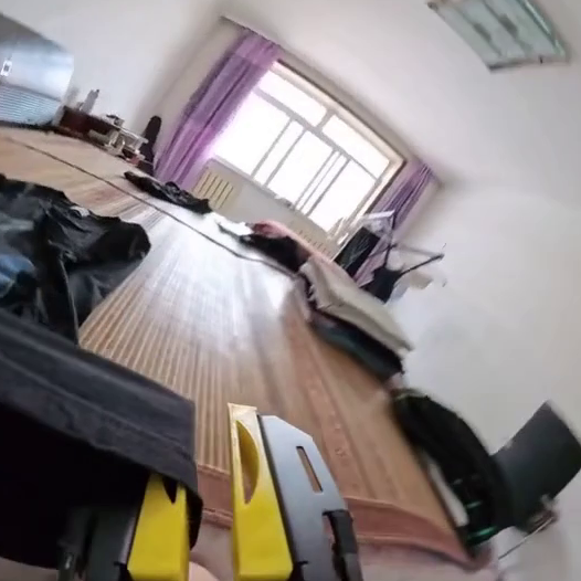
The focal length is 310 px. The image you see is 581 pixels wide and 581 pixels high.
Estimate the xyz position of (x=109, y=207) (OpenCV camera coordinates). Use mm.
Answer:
(-476, -255, 758)

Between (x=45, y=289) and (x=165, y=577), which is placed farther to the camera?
(x=45, y=289)

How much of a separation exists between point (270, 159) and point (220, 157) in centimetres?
68.1

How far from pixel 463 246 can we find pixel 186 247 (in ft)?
11.958

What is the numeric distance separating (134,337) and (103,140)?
7.264 feet

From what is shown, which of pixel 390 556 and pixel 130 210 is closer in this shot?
pixel 390 556

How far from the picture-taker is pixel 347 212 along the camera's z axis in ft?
15.455

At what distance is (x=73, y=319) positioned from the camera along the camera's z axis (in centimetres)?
27.0

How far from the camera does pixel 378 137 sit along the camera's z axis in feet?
14.293

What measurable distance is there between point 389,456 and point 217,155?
433.8 cm

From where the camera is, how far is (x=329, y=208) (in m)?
4.645

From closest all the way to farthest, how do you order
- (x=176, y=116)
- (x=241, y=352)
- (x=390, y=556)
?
(x=390, y=556)
(x=241, y=352)
(x=176, y=116)

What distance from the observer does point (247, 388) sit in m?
0.431

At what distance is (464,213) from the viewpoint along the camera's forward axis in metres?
3.850

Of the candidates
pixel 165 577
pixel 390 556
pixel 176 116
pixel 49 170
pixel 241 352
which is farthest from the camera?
pixel 176 116

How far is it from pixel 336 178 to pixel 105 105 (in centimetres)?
314.9

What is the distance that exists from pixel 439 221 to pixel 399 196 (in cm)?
68.6

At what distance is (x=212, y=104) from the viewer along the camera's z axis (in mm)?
3698

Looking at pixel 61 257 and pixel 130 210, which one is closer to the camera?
pixel 61 257

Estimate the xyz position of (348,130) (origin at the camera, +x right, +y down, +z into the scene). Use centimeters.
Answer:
(91.3, -231.6, 436.2)

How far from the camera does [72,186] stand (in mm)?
725

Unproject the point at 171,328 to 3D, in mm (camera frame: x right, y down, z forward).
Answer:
(-179, 54, 446)

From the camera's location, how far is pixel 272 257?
4.515 ft
